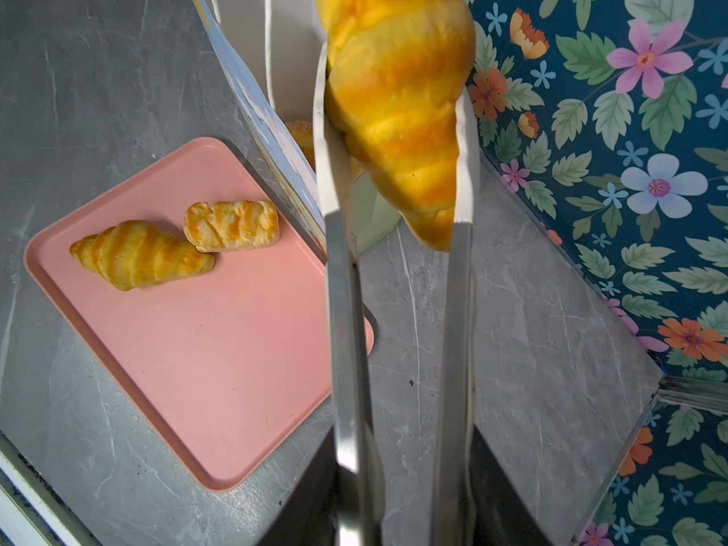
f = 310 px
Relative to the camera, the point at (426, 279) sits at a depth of 48 cm.
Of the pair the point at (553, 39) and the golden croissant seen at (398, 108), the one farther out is the point at (553, 39).
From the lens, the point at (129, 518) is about 40 cm away.
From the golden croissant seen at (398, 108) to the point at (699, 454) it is 69 cm.
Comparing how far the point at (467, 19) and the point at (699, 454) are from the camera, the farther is the point at (699, 454).
